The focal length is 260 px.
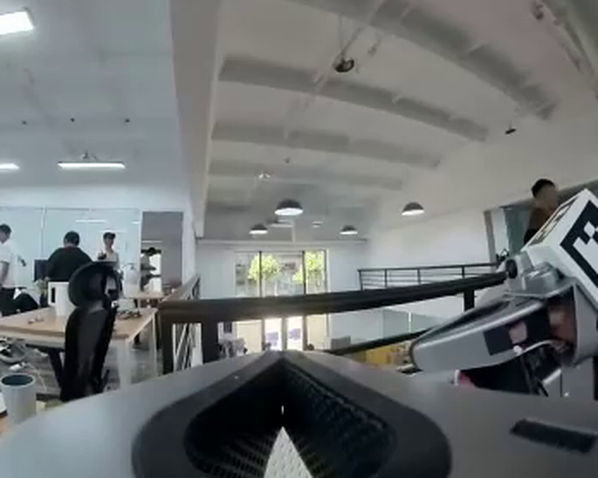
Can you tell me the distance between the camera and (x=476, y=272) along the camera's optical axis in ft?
17.345

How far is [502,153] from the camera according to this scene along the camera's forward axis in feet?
15.390

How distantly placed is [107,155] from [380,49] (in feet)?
16.723

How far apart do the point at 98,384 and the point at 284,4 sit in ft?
10.981

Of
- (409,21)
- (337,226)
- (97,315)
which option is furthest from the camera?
(337,226)

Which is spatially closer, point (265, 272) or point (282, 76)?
point (282, 76)

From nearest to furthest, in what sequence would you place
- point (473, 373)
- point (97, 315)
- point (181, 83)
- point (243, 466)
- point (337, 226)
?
point (243, 466)
point (473, 373)
point (97, 315)
point (181, 83)
point (337, 226)

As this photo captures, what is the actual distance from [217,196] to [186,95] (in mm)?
4377

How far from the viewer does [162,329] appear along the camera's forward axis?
794 millimetres

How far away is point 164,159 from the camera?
15.278ft

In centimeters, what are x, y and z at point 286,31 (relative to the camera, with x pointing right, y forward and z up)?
(-10.9, 246.3, 236.9)

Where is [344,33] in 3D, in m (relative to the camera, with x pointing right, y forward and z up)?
(0.561, 2.459, 2.330)

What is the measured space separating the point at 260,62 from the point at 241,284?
4.101 meters

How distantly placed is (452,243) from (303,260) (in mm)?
3577

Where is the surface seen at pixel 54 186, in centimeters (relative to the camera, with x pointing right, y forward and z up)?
(-459.2, 362.3, 95.0)

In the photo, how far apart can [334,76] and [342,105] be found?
668mm

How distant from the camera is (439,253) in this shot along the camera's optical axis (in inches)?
235.81

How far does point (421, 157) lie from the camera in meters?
5.833

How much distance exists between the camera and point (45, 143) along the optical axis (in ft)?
11.286

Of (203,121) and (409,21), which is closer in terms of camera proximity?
(203,121)

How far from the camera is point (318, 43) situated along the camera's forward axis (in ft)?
8.786

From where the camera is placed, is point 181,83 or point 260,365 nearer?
point 260,365

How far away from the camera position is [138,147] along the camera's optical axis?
4.389 m
